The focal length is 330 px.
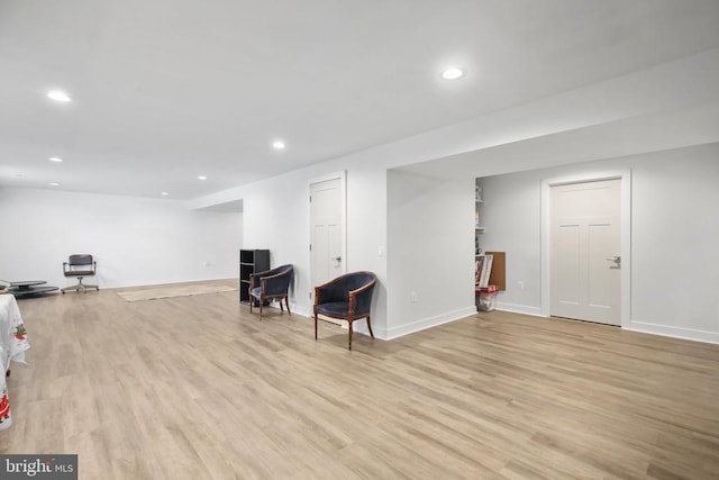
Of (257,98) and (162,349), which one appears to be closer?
(257,98)

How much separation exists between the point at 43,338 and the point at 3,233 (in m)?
5.64

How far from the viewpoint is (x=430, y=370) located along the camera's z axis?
10.6 feet

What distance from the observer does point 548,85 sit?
8.56 feet

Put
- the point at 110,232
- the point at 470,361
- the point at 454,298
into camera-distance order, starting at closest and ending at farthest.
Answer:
the point at 470,361, the point at 454,298, the point at 110,232

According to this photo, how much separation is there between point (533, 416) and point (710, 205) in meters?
3.75

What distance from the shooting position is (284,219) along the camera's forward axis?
6043 millimetres

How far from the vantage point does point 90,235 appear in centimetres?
880

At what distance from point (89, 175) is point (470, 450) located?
303 inches

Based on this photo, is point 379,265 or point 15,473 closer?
point 15,473

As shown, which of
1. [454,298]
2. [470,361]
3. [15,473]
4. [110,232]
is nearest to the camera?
[15,473]

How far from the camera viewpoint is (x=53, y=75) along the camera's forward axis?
2.45 meters

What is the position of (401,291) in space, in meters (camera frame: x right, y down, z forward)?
(0.56, 0.69, 4.39)

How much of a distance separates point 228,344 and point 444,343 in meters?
2.64

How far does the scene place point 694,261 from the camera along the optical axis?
4043 mm

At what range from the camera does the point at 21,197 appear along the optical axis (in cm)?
796

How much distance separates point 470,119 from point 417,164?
2.64 ft

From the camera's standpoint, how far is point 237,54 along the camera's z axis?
7.17 ft

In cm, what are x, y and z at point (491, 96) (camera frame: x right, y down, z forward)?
(111, -121, 279)

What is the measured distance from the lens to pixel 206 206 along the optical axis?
29.9ft

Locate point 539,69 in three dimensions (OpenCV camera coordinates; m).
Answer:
(1.28, -1.22, 2.36)

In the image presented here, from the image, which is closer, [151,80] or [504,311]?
[151,80]

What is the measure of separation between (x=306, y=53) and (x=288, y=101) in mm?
824
